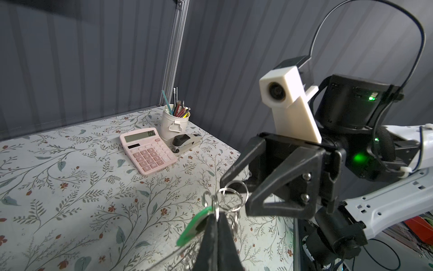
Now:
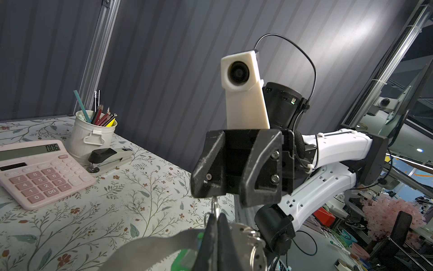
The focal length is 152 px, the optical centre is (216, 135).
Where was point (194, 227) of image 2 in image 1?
hidden
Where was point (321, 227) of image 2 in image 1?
[417, 243]
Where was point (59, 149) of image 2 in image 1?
[155, 134]
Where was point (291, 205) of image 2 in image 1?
[364, 211]
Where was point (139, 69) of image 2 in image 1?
[205, 61]
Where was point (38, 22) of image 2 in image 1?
[138, 38]
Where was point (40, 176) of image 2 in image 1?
[146, 153]
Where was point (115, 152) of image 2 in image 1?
[189, 138]
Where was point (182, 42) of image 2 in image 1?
[245, 27]
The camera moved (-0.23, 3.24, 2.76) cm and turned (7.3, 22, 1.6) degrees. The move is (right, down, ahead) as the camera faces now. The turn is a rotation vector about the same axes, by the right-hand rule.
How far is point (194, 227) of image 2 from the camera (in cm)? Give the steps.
Same point in image 1: hidden, so can't triangulate
Estimated depth ≈ 40.3 cm
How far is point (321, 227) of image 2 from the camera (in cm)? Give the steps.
Same point in image 1: (417, 243)
Lens distortion: small, but non-square pixels can throw off triangulation
Estimated depth ≈ 77.2 cm
